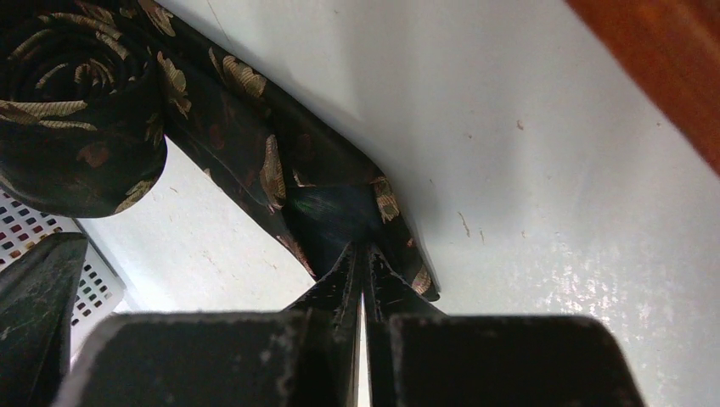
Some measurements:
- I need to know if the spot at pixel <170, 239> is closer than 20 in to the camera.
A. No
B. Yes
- B.
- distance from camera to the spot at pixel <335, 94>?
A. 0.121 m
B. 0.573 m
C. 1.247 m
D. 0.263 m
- A.
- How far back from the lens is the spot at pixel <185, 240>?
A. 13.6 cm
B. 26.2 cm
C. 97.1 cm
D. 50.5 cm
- B.
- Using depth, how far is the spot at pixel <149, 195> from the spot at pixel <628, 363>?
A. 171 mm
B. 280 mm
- B.
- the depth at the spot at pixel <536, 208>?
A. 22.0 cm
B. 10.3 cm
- B.
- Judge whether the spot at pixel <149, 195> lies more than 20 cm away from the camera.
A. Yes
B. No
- A.
